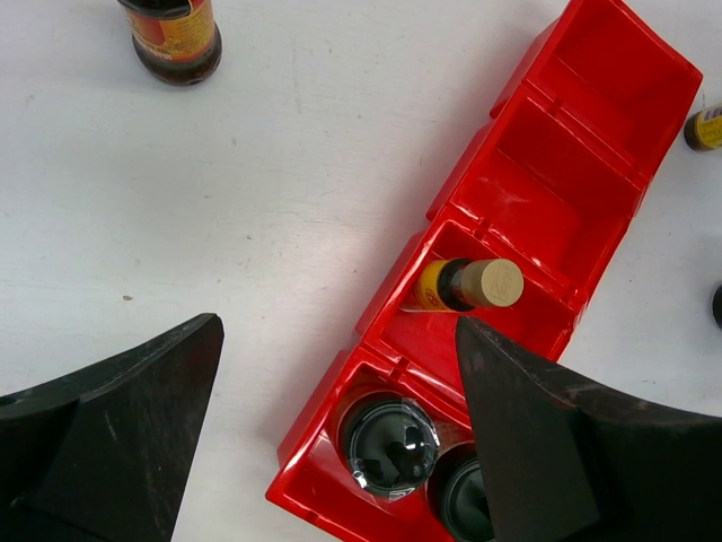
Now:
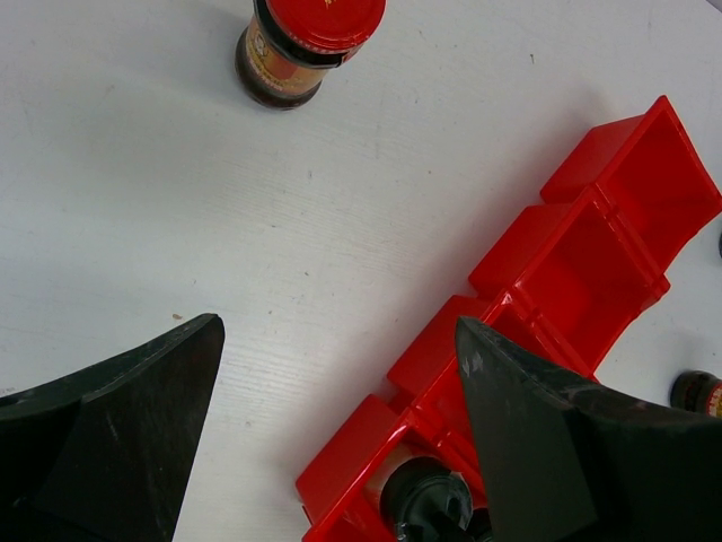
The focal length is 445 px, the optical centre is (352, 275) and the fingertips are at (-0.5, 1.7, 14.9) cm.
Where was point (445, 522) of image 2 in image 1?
[399, 451]
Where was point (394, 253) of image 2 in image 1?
[338, 203]
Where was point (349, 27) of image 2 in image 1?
out of view
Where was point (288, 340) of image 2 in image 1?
[242, 306]
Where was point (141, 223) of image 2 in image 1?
[78, 214]
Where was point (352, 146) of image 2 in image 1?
[271, 106]
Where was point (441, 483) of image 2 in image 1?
[395, 412]
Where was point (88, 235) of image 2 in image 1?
[31, 233]
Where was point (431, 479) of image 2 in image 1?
[383, 408]
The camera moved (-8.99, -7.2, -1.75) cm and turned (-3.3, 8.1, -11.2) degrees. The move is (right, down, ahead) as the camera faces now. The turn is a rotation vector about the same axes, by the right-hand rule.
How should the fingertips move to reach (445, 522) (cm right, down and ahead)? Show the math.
Same point in image 1: (399, 451)
Lens distortion: small
With the camera's turn undone = (399, 451) rotated by (3.3, -8.1, 11.2) degrees = (304, 422)
Disparity in x = 304 - 445 = -141 px
Pixels from centre = 304 - 352 = -48 px
Depth = (focal length * move right - pixels from centre * move ahead) / disparity = (445 * (-8.99) - (-48) * (-1.75)) / (-141) = (-4000.55 - 84) / (-141) = -4084.55 / (-141) = 29.0 cm
Right of the camera ≈ 6.1 cm
Down from the camera ≈ 16.3 cm
Offset = (right, down, depth) - fingertips = (6.1, 16.3, 29.0) - (-0.5, 1.7, 14.9) = (6.6, 14.6, 14.1) cm
Is that point where the fingertips would close? no
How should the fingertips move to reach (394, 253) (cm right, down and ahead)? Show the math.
Same point in image 1: (338, 203)
Lens distortion: small
With the camera's turn undone = (338, 203) rotated by (3.3, -8.1, 11.2) degrees = (291, 168)
Disparity in x = 291 - 394 = -103 px
Pixels from centre = 291 - 352 = -61 px
Depth = (focal length * move right - pixels from centre * move ahead) / disparity = (445 * (-8.99) - (-61) * (-1.75)) / (-103) = (-4000.55 - 106.75) / (-103) = -4107.3 / (-103) = 39.9 cm
Right of the camera = (x - centre x) * depth / focal length = (394 - 352) * 39.9 / 445 = 3.8 cm
Down from the camera = (y - centre y) * depth / focal length = (253 - 275) * 39.9 / 445 = -2.0 cm
Offset = (right, down, depth) - fingertips = (3.8, -2.0, 39.9) - (-0.5, 1.7, 14.9) = (4.3, -3.7, 25.0) cm
Is that point where the fingertips would close? no
